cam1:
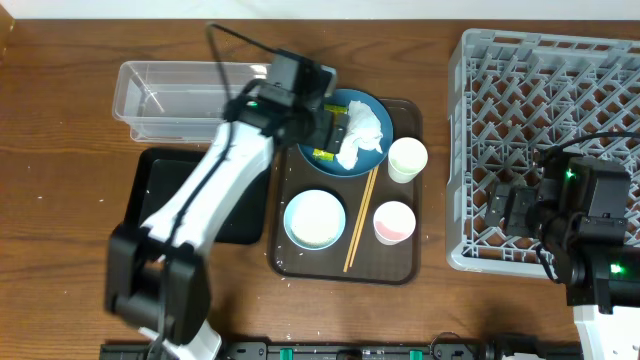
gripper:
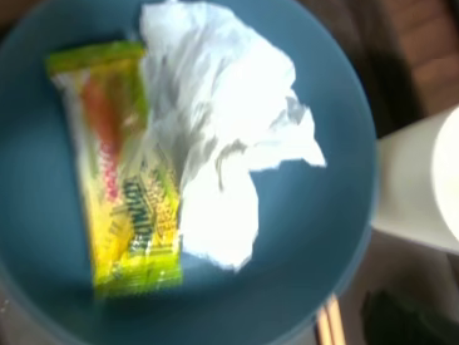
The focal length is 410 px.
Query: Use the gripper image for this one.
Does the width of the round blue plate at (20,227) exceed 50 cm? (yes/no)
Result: no
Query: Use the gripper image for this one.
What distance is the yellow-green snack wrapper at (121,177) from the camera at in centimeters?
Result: 21.5
